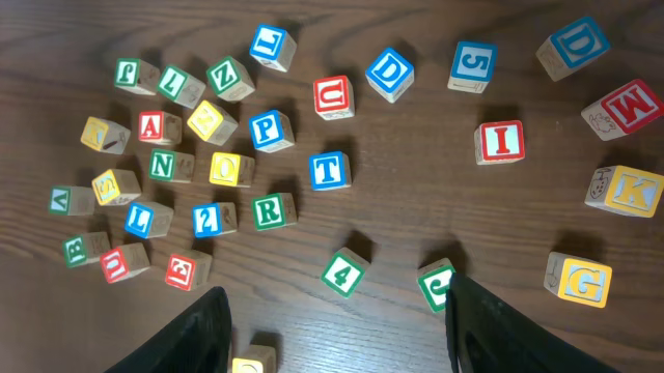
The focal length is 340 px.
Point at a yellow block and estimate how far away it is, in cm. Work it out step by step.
Position in the image: (635, 188)
Opposite edges: (628, 213), (640, 170)
Span in the image = √((640 - 628)² + (213 - 170)²) = 45 px
True span ≈ 3.1 cm
Distance = focal length · true span / span in the image = 340 · 3.1 / 45 = 23.4 cm
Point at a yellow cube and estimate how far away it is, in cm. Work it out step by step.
Position in the image: (211, 122)
Opposite edges: (195, 110), (228, 136)
Span in the image = √((228 - 195)² + (136 - 110)²) = 42 px
True span ≈ 4.0 cm
Distance = focal length · true span / span in the image = 340 · 4.0 / 42 = 32.4 cm
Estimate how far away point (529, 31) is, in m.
0.283
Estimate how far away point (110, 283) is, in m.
0.384
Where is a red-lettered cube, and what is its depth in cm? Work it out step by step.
Position in the image: (499, 135)
Opposite edges: (497, 123), (501, 163)
Span in the image = √((501 - 497)² + (163 - 123)²) = 40 px
True span ≈ 3.1 cm
Distance = focal length · true span / span in the image = 340 · 3.1 / 40 = 26.4 cm
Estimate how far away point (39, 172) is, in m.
0.418
